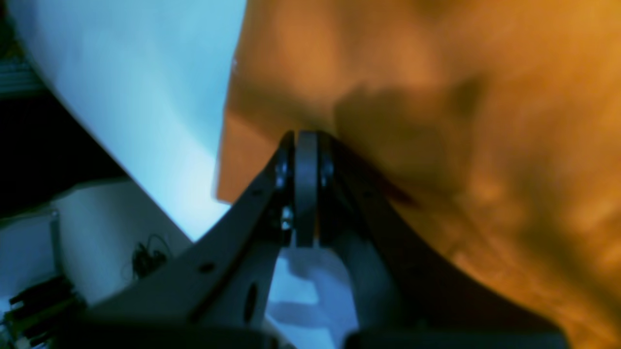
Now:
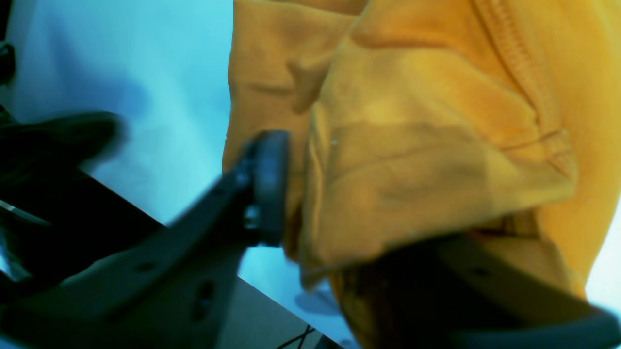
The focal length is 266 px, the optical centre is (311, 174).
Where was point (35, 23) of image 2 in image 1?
out of view
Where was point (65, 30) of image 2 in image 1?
out of view
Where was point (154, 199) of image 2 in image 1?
[134, 145]
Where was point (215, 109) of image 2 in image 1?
[239, 26]
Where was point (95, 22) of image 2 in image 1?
out of view
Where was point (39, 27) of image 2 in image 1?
out of view
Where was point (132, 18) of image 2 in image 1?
out of view
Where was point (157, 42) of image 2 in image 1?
out of view
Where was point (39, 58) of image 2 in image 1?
out of view
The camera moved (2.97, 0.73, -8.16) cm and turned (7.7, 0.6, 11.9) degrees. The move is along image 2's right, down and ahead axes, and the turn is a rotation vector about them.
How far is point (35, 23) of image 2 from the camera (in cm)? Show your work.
Match in image 1: out of view, so can't triangulate
Estimated depth ≈ 34.0 cm
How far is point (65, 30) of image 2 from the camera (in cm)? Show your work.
Match in image 1: out of view, so can't triangulate
Estimated depth ≈ 30.8 cm
